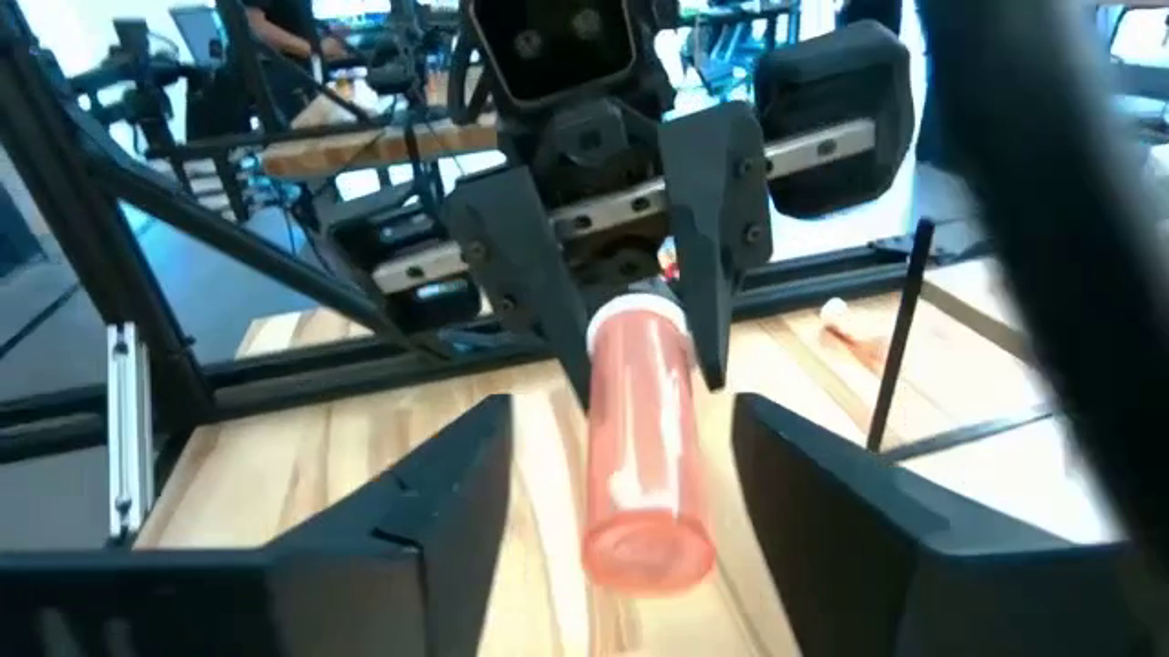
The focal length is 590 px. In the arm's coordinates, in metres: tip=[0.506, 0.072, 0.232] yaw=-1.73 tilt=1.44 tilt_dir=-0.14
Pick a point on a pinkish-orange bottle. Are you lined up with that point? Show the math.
Pinkish-orange bottle: at (647, 550)
Spot straight below the gripper: (638, 424)
Gap right in the picture ≈ -0.001 m
Gap up in the picture ≈ -0.024 m
Picture right, in the arm's axes = (cos(yaw), sin(yaw)) = (cos(-1.73), sin(-1.73)) = (-0.159, -0.987)
Picture up, in the arm's axes = (-sin(yaw), cos(yaw)) = (0.987, -0.159)
Move = gap right * picture right + gap up * picture up = -0.001 * (-0.159, -0.987) + (-0.024) * (0.987, -0.159) = (-0.024, 0.005) m
New position = tip + move = (0.506, 0.072) + (-0.024, 0.005) = (0.482, 0.077) m
Length of the move = sqrt((-0.024)^2 + 0.005^2) = 0.025 m
Lined up (within 0.02 m)? 0.025 >= 0.02, so no
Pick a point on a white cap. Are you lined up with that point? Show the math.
White cap: at (634, 302)
Spot straight below the gripper: (638, 424)
Gap right in the picture ≈ 0.002 m
Gap up in the picture ≈ 0.037 m
Picture right, in the arm's axes = (cos(yaw), sin(yaw)) = (cos(-1.73), sin(-1.73)) = (-0.159, -0.987)
Picture up, in the arm's axes = (-sin(yaw), cos(yaw)) = (0.987, -0.159)
Move = gap right * picture right + gap up * picture up = 0.002 * (-0.159, -0.987) + 0.037 * (0.987, -0.159) = (0.036, -0.008) m
New position = tip + move = (0.506, 0.072) + (0.036, -0.008) = (0.542, 0.064) m
Length of the move = sqrt(0.036^2 + (-0.008)^2) = 0.037 m
Lined up (within 0.02 m)? 0.037 >= 0.02, so no
